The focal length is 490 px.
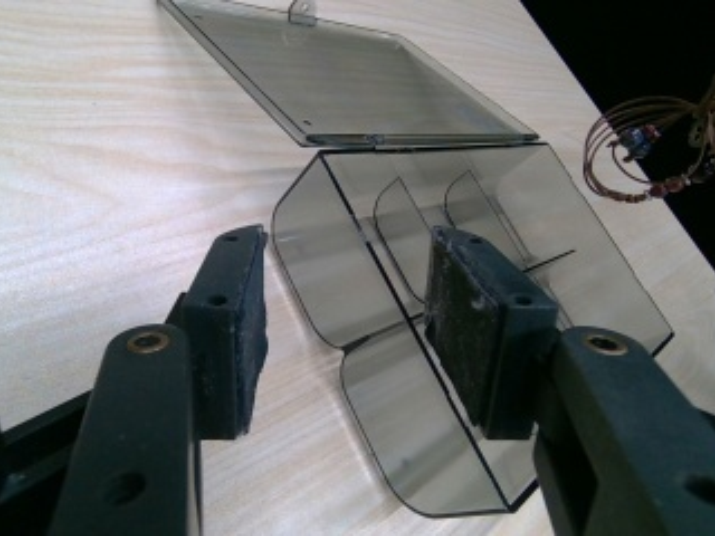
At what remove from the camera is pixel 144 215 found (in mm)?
162

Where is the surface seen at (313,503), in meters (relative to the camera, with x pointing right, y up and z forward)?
(-0.014, -0.075, 0.152)

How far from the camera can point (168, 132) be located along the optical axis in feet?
0.604

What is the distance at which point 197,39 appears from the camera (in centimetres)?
19.7

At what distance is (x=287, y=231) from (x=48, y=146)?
0.085 meters

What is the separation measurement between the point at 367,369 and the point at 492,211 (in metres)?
0.174

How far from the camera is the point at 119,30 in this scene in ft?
0.635

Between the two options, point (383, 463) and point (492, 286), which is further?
point (383, 463)

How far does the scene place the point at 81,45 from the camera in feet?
0.584

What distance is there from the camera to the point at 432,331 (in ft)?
0.389

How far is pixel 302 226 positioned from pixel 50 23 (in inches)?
4.91

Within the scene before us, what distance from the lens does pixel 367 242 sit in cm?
15.3

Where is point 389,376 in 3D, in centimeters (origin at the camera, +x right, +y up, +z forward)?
(1.0, -3.5, 15.7)

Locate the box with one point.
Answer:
(515, 255)

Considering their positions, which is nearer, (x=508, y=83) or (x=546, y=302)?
(x=546, y=302)

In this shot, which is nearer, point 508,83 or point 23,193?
point 23,193

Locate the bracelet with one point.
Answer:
(671, 146)

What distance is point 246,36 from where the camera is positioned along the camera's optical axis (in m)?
0.243

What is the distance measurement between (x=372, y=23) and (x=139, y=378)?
1.082 ft
